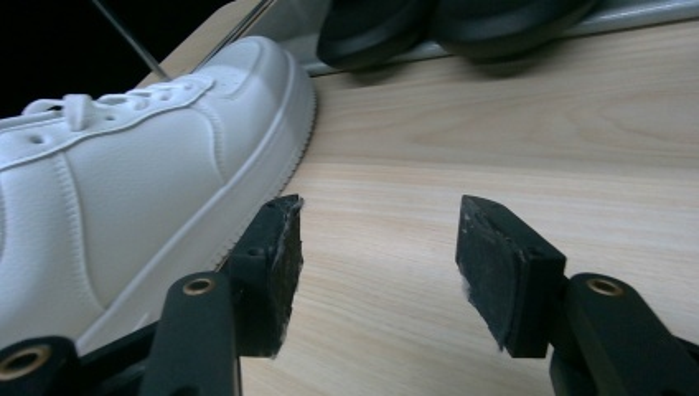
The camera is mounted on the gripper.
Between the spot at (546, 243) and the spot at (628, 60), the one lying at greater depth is the spot at (628, 60).
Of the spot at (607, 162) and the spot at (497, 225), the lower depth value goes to the spot at (497, 225).
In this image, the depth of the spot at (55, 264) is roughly 143 mm.
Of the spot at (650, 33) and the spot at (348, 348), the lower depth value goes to the spot at (348, 348).
